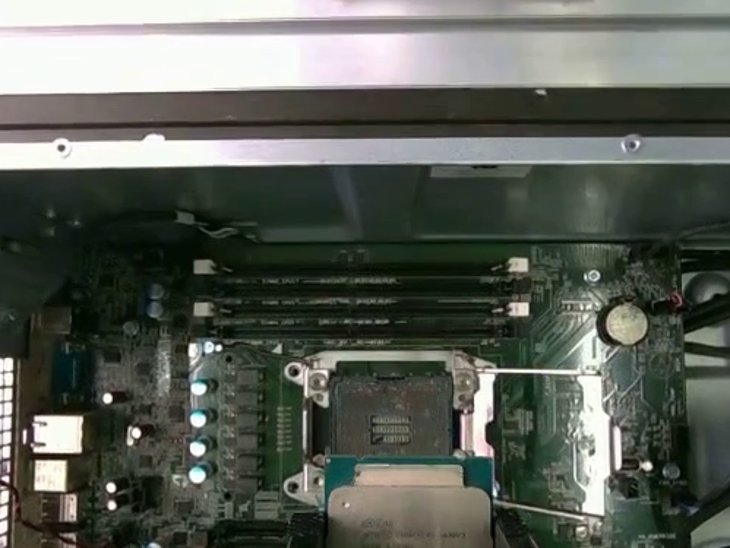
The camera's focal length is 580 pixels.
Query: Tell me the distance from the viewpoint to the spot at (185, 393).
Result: 283 millimetres.
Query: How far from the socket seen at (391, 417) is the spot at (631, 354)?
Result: 121 millimetres.
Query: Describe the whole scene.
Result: The view looks down into an open metal computer case with a green motherboard inside. A processor with a silvery metal lid is held at the bottom of the view, partly over the open CPU socket. Long dark memory slots with white end clips run above the socket, and cables show at the right edge.
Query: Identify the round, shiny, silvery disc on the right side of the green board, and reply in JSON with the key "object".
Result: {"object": "coin cell battery"}
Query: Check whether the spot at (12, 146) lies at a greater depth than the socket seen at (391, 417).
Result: No.
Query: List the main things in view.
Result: Computer case, motherboard, processor, CPU socket, memory slots, coin cell battery, capacitors, cables
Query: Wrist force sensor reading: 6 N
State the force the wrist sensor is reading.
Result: 6 N
